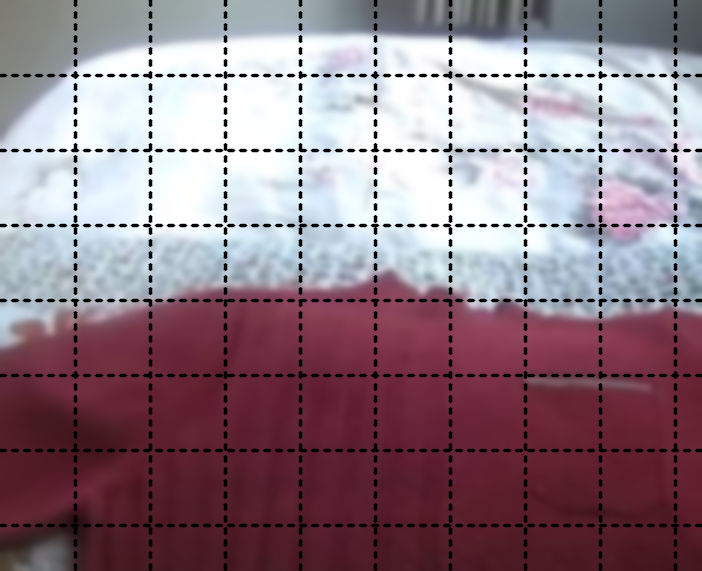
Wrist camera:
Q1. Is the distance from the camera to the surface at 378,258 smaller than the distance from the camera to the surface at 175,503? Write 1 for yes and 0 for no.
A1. 0

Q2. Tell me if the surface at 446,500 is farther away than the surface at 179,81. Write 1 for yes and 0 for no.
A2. 0

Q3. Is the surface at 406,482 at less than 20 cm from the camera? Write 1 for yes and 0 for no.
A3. 0

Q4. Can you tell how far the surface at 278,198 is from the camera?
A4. Roughly 96.6 cm from the viewpoint.

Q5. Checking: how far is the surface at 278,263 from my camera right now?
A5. That's 60.1 cm.

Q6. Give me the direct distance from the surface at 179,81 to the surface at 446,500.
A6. Around 115.5 cm, point to point.

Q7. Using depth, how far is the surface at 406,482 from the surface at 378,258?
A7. My estimate is 29.3 cm.

